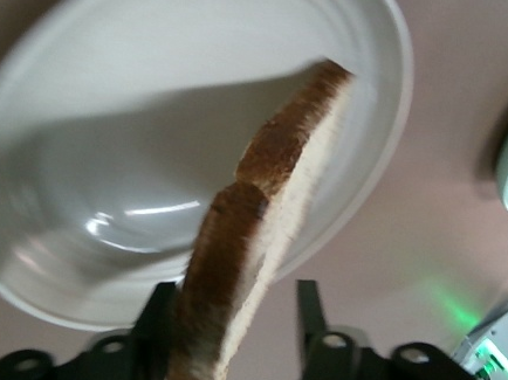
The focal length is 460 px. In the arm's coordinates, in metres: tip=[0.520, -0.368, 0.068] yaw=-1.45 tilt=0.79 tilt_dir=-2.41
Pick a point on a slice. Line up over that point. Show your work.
Slice: pixel (254, 218)
Where the gripper would land: (175, 195)
Offset right in the picture ≈ 0.007 m
Offset up in the picture ≈ 0.049 m (measured in the arm's xy plane; from this camera angle, the point appears below the landing spot)
Picture right, in the arm's axes = (cos(yaw), sin(yaw)) = (cos(-1.45), sin(-1.45)) = (0.121, -0.993)
Picture up, in the arm's axes = (-sin(yaw), cos(yaw)) = (0.993, 0.121)
Move = offset right × picture right + offset up × picture up = 0.007 × (0.121, -0.993) + 0.049 × (0.993, 0.121) = (0.050, -0.001) m
Target = tip + move = (0.520, -0.368) + (0.050, -0.001) = (0.570, -0.369) m
Distance to move = √(0.050² + (-0.001)²) = 0.050 m
Already lined up (within 0.02 m)? 0.050 ≥ 0.02, so no
